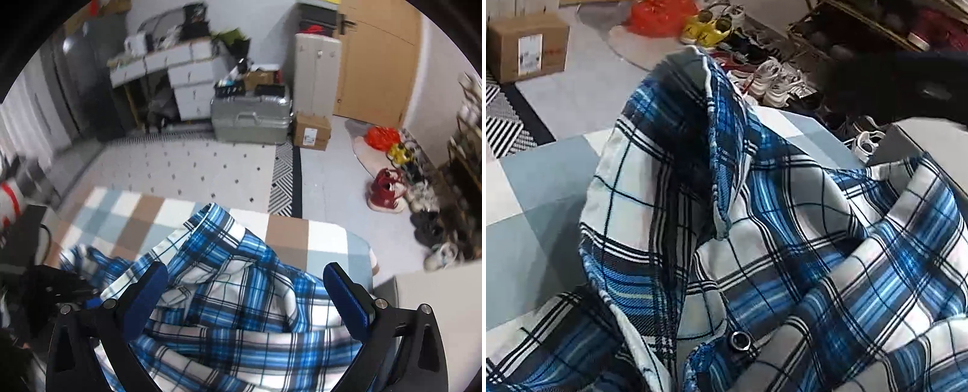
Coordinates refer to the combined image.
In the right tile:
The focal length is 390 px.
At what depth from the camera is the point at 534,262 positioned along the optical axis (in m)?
0.172

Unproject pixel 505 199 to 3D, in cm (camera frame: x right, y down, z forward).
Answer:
(-12.5, -0.3, 19.3)

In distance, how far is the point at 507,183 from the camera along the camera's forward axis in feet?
0.660

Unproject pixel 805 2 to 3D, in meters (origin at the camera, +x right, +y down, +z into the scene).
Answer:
(0.341, -0.816, 1.438)

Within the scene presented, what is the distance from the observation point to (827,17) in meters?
1.310

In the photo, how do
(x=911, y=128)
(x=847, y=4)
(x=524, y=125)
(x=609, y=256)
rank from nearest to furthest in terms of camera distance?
(x=609, y=256), (x=911, y=128), (x=524, y=125), (x=847, y=4)

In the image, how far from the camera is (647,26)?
4.637 feet

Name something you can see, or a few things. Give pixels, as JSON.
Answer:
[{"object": "plaid shirt", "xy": [832, 300]}]

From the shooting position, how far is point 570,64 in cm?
115.3

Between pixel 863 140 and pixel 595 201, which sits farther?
pixel 863 140

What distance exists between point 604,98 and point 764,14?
0.964 metres

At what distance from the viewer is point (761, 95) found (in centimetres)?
124.2

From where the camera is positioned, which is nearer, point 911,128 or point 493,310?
point 493,310

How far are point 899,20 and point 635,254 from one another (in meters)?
1.225

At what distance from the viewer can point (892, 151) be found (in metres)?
0.328

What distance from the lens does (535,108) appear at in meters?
0.952

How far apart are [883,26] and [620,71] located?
0.856 meters

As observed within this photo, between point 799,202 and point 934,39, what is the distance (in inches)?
42.63
